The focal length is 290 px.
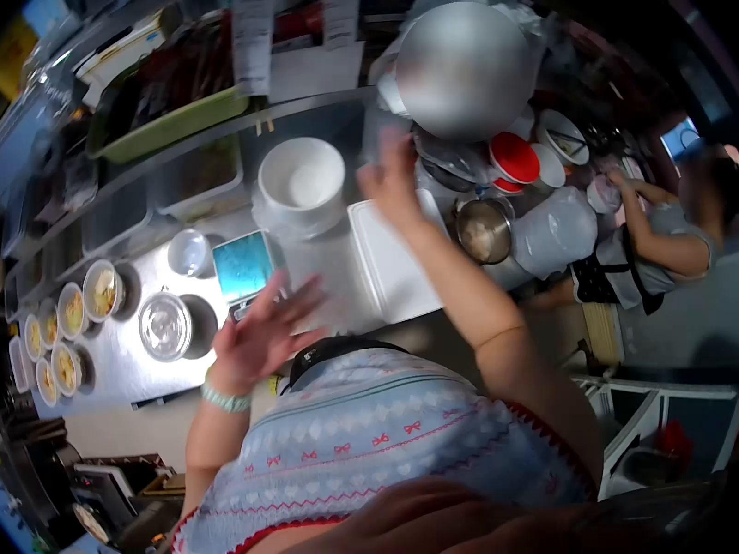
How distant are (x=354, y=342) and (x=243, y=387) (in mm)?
356

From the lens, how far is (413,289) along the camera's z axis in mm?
552

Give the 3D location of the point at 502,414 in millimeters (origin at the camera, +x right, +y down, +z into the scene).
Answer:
(120, 122, 212)

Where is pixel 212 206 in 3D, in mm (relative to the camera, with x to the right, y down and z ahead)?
(-397, -182, 630)

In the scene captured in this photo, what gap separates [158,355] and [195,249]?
10.79 inches

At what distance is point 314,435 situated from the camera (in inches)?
10.23

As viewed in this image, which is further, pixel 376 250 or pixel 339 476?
pixel 376 250

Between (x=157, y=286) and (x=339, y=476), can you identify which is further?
(x=157, y=286)

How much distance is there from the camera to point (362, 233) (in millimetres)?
570

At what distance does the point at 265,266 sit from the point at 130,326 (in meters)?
0.453

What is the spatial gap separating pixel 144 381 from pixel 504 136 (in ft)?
3.955

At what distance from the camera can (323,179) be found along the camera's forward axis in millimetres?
546

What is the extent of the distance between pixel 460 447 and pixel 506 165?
2.237ft

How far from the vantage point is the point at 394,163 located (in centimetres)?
39.4

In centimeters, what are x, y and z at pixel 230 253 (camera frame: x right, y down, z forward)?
(-32.1, -5.6, 59.9)

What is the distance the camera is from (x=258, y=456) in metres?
0.242

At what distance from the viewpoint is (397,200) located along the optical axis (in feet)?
1.320

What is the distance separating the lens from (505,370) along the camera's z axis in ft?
0.949

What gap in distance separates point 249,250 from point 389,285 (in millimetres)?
328

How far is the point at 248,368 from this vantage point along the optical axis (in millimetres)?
301
